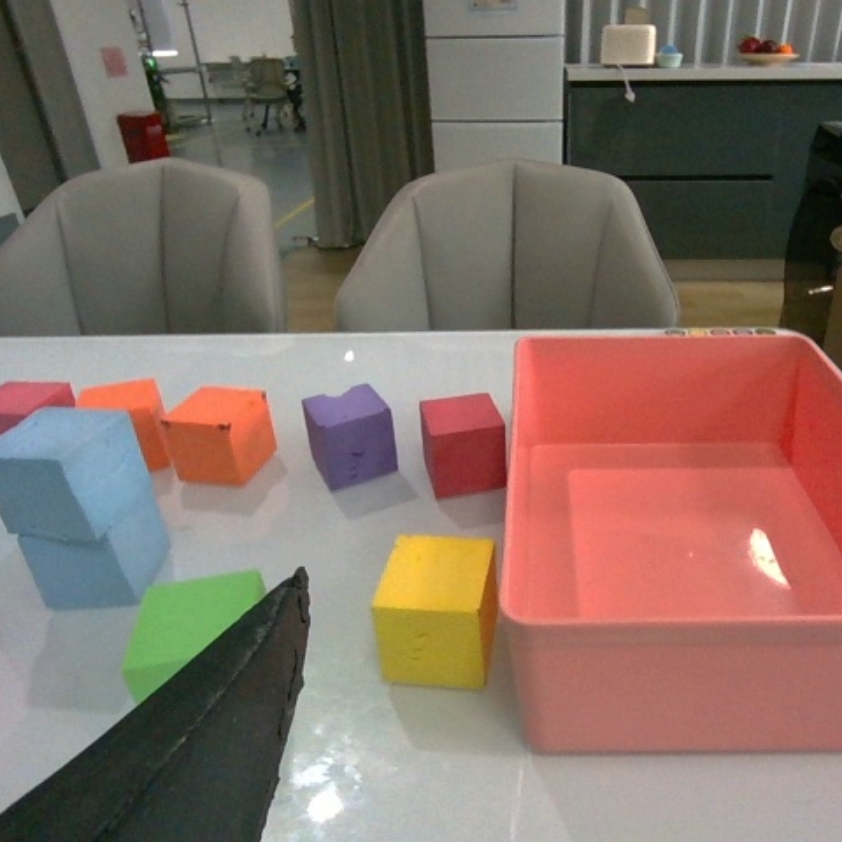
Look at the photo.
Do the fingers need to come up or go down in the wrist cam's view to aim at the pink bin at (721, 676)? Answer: Shift down, then it points at the pink bin.
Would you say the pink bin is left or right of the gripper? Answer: Right.
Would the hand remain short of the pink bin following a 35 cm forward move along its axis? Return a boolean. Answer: False
